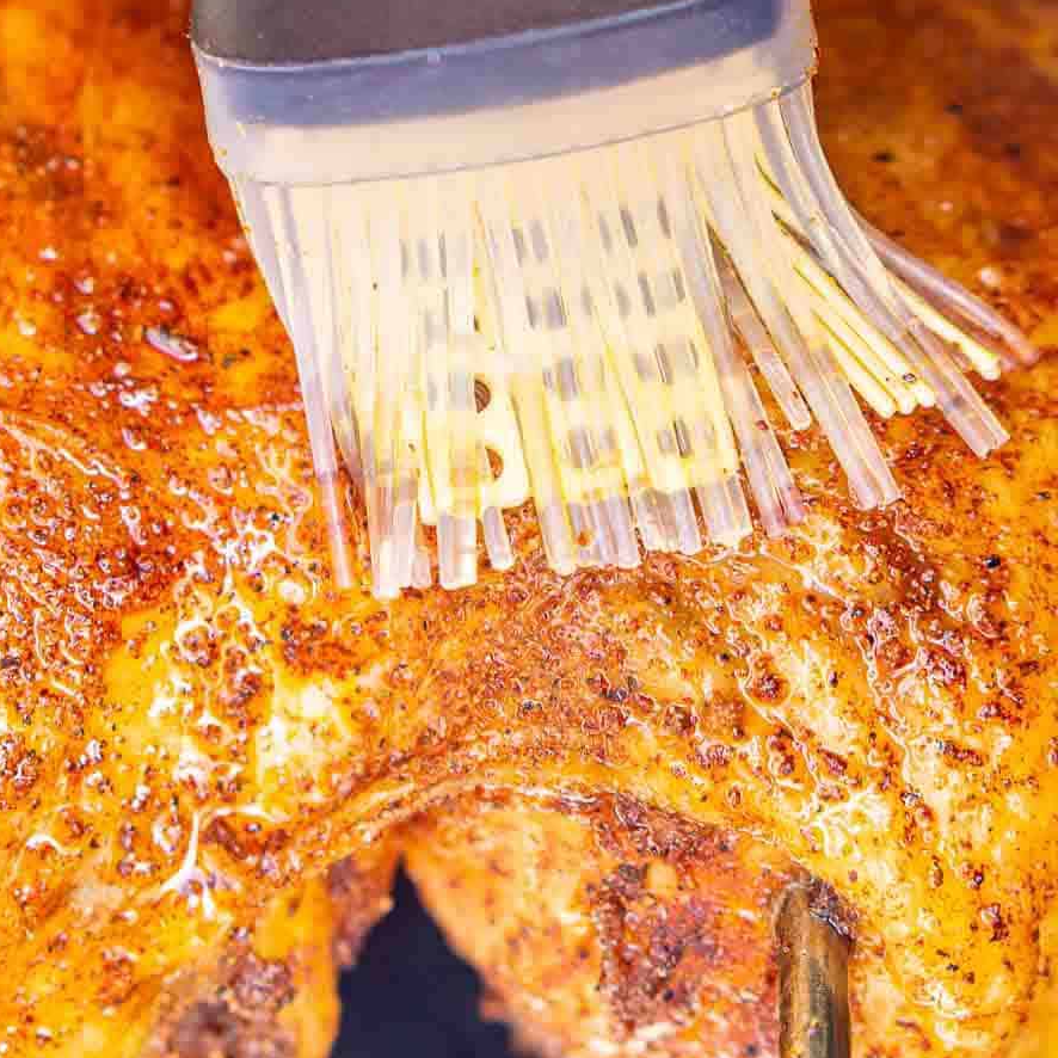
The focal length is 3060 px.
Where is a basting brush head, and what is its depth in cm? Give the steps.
Pixel: (597, 327)
Edge pixels: (281, 308), (1028, 348)
Span in the image = sqrt((1028 - 281)^2 + (348 - 308)^2) = 748 px
Physical span ≈ 5.3 cm
Distance from the camera = focal length * physical span / span in the image = 3060 * 5.3 / 748 = 21.7 cm
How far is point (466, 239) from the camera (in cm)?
21.3
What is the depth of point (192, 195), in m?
0.24
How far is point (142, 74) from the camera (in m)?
0.25
